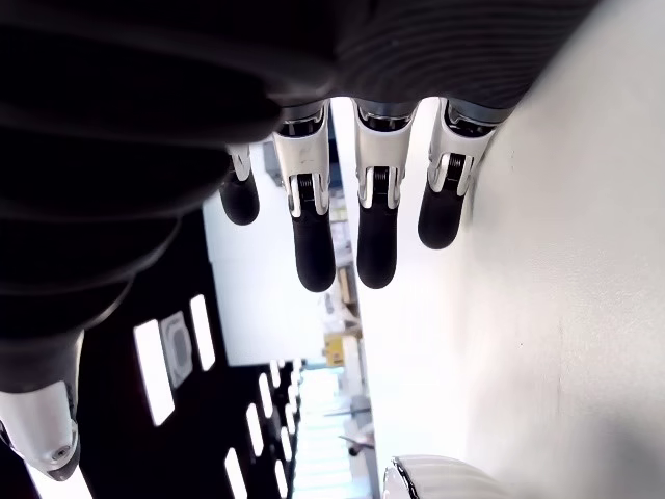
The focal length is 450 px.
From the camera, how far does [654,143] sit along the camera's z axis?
48 millimetres
